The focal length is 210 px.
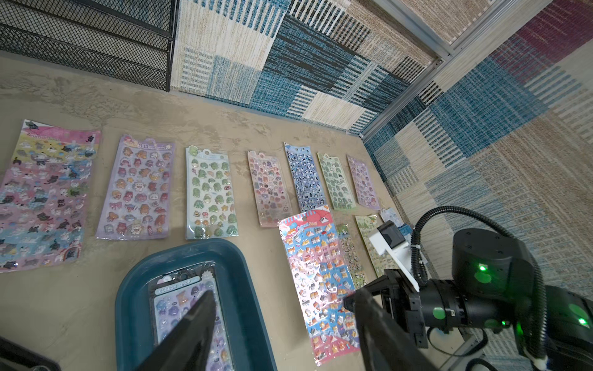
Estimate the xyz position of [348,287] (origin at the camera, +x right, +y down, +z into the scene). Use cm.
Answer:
(10.6, 17.3, 35.4)

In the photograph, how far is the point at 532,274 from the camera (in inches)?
9.10

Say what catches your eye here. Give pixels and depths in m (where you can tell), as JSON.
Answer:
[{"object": "lilac sticker sheet", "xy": [179, 298], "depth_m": 0.320}, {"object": "pink cat sticker sheet", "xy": [45, 195], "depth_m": 0.300}, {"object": "storage box", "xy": [134, 289]}, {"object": "multicolour sticker sheet", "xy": [317, 282], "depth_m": 0.351}, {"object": "purple sticker sheet", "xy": [136, 189], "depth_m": 0.365}]

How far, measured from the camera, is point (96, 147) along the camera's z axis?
0.363 metres

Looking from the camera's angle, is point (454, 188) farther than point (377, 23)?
Yes

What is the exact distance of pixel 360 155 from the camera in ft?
2.696

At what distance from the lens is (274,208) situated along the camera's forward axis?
49.0 cm

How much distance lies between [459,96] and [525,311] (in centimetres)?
64.2

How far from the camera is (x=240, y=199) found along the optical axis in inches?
18.10

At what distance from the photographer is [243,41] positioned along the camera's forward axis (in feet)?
1.675

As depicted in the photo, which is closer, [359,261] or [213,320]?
[213,320]

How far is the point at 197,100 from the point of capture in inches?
21.40

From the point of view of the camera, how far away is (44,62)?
15.76 inches

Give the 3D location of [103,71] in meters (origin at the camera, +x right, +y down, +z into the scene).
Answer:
(-0.394, -0.218, 0.444)

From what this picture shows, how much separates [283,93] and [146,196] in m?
0.474

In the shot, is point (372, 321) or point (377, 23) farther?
point (377, 23)

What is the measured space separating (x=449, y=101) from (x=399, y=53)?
0.228 m

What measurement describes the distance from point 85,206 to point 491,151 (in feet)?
3.104
